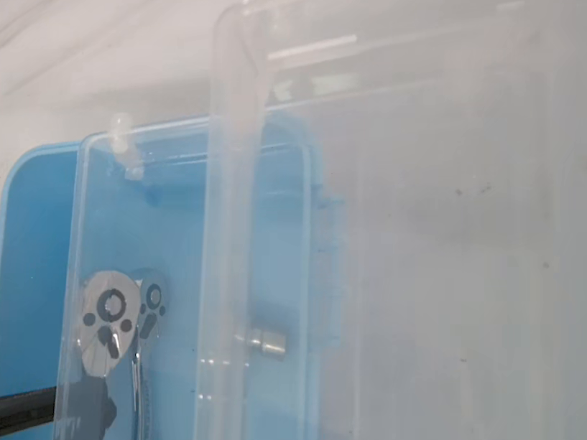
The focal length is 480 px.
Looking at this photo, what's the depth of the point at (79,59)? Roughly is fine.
It's 32 centimetres away.
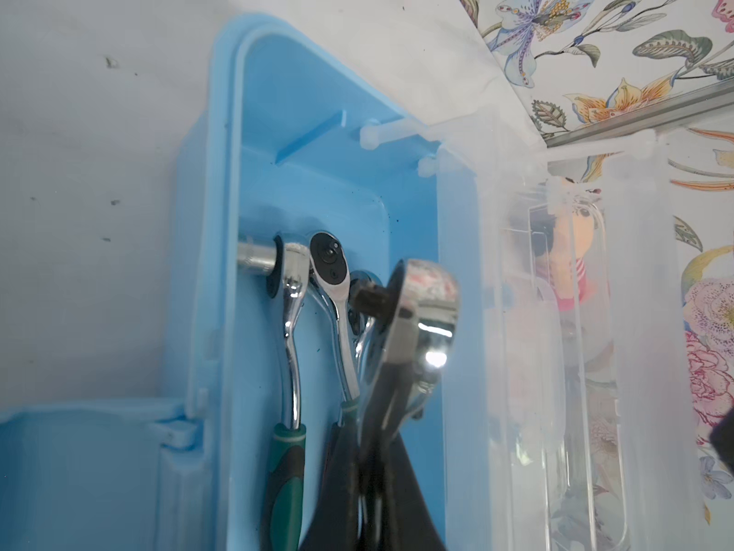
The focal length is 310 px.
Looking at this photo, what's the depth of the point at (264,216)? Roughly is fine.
It's 16 centimetres away.
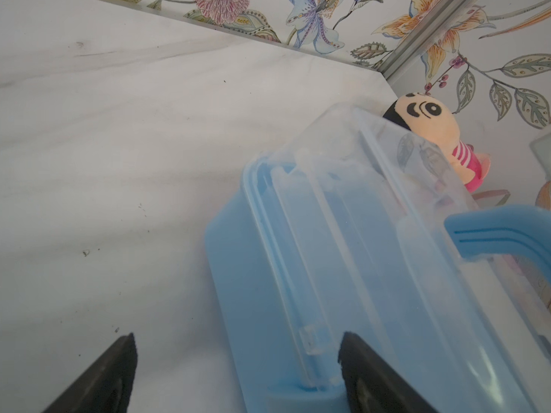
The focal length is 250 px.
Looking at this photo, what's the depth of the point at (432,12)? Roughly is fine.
It's 58 centimetres away.
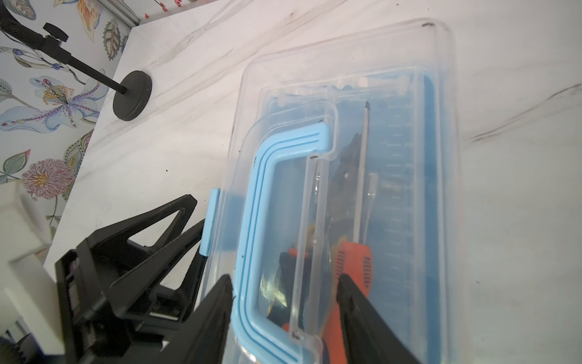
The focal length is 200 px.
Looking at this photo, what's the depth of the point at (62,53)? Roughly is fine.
It's 36 centimetres away.
